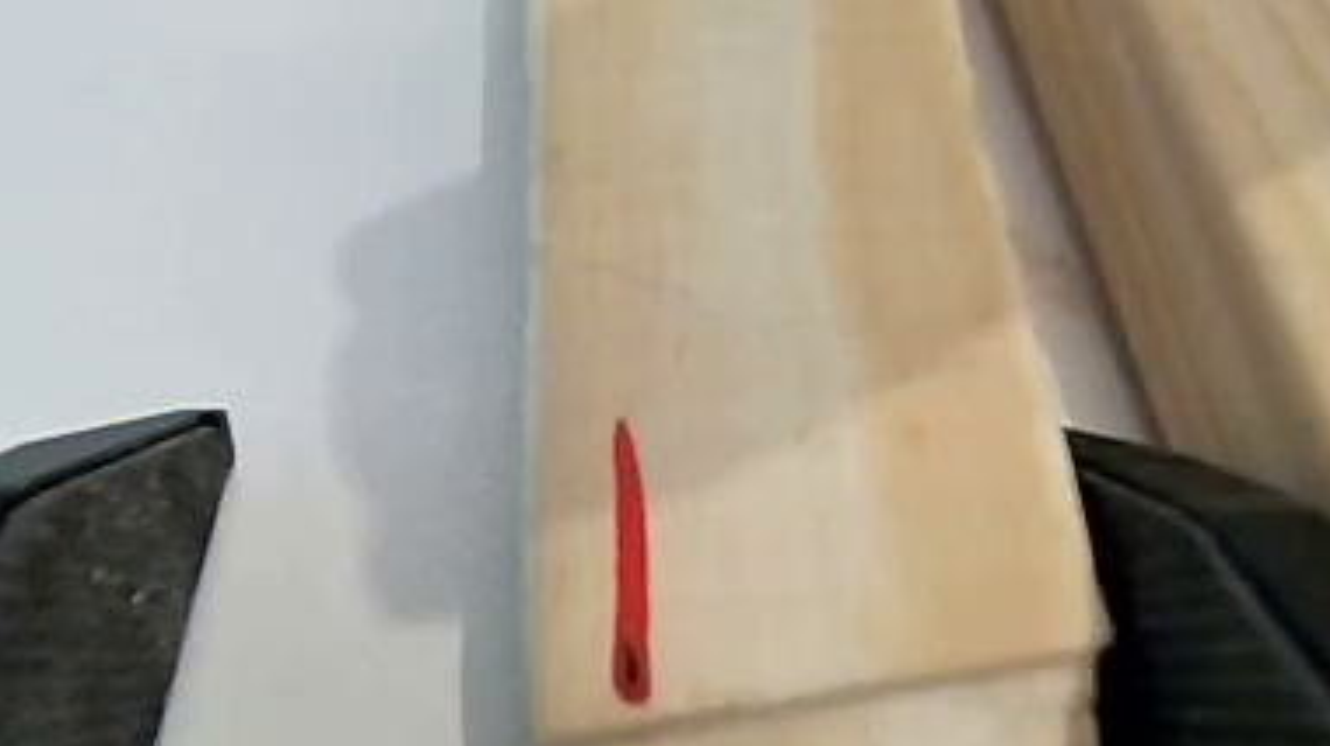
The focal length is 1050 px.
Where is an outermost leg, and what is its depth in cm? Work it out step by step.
Location: (768, 253)
Opposite edges: (534, 399), (1044, 371)
Apparent size = √((1044 − 534)² + (399 − 371)²) = 511 px
Physical size ≈ 3.8 cm
Depth = focal length × physical size / apparent size = 1050 × 3.8 / 511 = 7.8 cm
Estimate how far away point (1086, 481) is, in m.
0.080
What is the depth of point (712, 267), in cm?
8.5
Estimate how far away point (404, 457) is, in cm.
9.8
